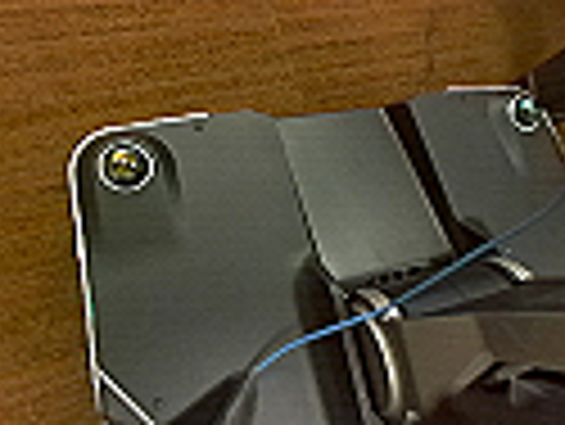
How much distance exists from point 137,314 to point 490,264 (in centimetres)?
34.9

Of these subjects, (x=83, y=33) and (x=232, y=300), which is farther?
(x=83, y=33)

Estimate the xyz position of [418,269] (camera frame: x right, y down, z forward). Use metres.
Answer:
(0.165, 0.069, 0.486)

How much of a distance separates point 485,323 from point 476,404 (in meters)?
0.202

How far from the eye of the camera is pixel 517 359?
0.819 ft

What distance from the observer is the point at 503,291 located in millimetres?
340

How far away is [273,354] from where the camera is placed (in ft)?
1.227

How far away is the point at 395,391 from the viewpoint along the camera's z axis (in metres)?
0.332

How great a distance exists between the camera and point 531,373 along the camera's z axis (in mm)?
283

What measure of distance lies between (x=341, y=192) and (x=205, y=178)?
0.169 metres

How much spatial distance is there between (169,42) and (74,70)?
169mm

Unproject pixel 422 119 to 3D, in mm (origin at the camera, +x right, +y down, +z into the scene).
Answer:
(189, -125, 539)

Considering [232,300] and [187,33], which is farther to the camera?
[187,33]

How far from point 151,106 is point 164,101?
0.025 meters

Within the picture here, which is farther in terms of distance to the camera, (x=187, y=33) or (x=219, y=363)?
(x=187, y=33)

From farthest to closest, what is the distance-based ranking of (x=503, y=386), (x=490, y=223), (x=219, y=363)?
(x=490, y=223), (x=219, y=363), (x=503, y=386)

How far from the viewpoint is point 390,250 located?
491mm

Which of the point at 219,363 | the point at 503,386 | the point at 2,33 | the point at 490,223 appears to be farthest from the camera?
the point at 2,33

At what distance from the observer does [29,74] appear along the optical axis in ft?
2.356

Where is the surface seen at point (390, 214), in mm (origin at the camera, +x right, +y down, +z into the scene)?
(138, 3, 513)

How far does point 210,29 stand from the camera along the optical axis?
0.796m

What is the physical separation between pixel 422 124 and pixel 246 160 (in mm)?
245

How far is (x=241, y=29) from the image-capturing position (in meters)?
0.809
